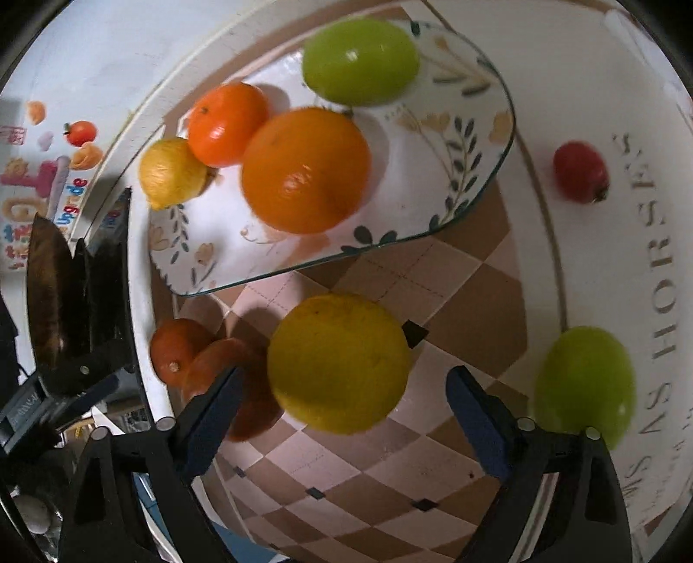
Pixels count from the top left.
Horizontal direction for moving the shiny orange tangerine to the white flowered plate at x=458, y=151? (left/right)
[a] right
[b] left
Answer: a
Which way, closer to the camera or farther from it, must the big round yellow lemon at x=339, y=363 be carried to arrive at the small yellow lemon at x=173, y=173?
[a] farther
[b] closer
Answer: a
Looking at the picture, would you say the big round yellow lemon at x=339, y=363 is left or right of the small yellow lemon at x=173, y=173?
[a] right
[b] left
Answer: a
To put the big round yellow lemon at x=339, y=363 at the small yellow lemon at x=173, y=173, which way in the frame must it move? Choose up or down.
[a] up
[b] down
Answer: a
